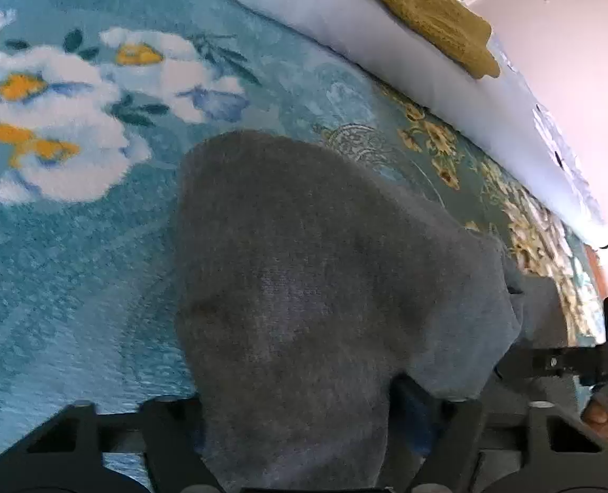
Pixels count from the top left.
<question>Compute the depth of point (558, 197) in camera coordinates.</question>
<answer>625 mm</answer>
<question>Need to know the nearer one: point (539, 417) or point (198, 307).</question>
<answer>Point (539, 417)</answer>
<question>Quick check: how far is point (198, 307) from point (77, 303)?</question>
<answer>57 mm</answer>
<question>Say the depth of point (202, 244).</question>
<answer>129 mm</answer>
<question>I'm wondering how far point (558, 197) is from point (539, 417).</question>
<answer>704 mm</answer>
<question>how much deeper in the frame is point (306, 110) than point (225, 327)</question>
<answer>162 mm</answer>
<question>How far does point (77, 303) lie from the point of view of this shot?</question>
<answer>135 mm</answer>
